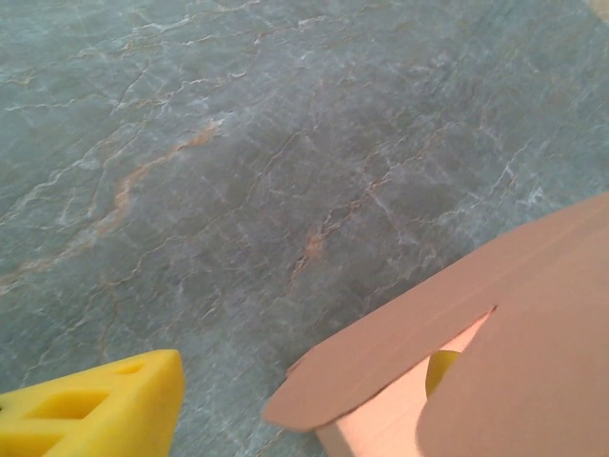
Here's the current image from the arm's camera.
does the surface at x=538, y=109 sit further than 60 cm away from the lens No.
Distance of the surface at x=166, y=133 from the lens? 23.5 cm.
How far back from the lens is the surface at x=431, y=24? 38.3 cm.
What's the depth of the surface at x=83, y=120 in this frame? 22.2 cm.
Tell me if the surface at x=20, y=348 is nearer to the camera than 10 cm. No.
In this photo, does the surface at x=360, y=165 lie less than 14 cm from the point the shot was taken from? No.
